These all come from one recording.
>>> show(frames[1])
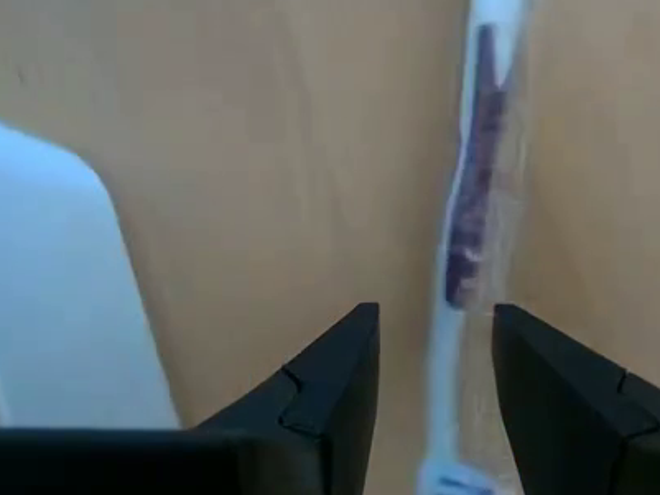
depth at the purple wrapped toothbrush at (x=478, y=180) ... 0.117 metres.
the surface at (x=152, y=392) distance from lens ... 0.132 metres.
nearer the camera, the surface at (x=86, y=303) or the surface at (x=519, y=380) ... The surface at (x=519, y=380).
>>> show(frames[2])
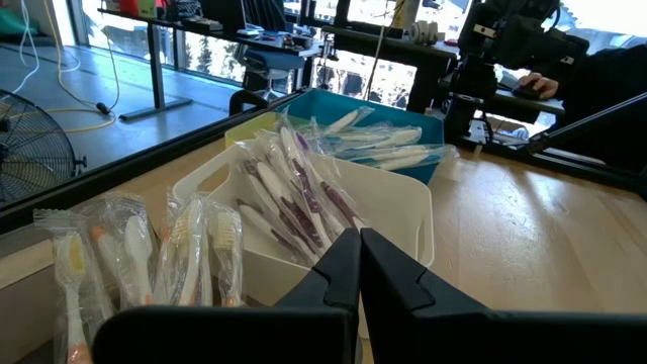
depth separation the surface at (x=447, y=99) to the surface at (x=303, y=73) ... 1.696 metres.
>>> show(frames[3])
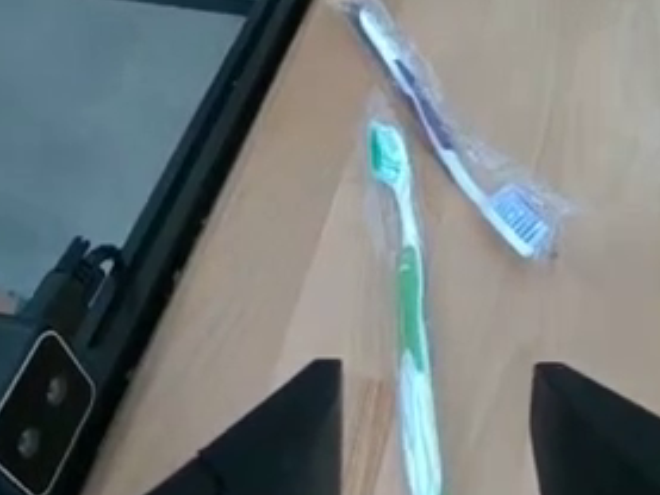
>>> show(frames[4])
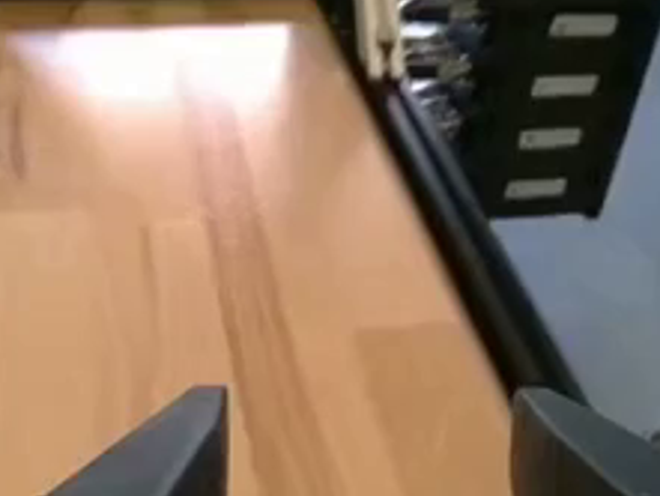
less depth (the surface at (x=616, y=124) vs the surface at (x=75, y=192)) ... The surface at (x=75, y=192).
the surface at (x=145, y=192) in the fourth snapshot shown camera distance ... 0.431 metres.
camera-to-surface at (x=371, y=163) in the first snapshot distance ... 0.124 metres.
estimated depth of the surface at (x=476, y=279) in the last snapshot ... 0.403 metres.
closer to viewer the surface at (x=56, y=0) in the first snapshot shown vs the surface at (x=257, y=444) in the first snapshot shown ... The surface at (x=257, y=444) in the first snapshot shown.
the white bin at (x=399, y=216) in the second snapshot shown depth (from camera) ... 0.328 metres.
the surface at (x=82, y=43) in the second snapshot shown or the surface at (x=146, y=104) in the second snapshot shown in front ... The surface at (x=146, y=104) in the second snapshot shown.
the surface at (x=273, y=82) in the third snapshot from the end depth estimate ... 3.425 metres.
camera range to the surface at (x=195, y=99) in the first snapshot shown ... 0.134 metres.
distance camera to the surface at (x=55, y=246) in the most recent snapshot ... 0.396 metres.
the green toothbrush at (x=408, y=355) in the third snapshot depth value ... 0.281 metres.
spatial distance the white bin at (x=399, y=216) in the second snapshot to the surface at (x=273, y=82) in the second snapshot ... 3.351 metres.
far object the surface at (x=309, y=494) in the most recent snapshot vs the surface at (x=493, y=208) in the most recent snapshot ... The surface at (x=493, y=208) in the most recent snapshot.
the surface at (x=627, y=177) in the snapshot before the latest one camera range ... 0.338 metres.
